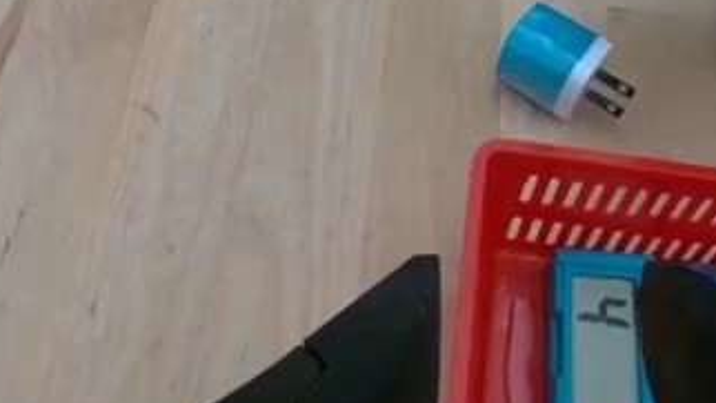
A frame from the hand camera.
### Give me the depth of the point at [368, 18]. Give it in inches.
approximately 11.5 inches

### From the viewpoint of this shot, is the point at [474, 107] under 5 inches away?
no

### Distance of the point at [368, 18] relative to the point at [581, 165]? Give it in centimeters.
approximately 12.3 centimeters

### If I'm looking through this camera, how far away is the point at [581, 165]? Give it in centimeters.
approximately 20.6 centimeters

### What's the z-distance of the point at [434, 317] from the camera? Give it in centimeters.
approximately 9.1 centimeters

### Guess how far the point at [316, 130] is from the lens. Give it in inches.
approximately 10.7 inches

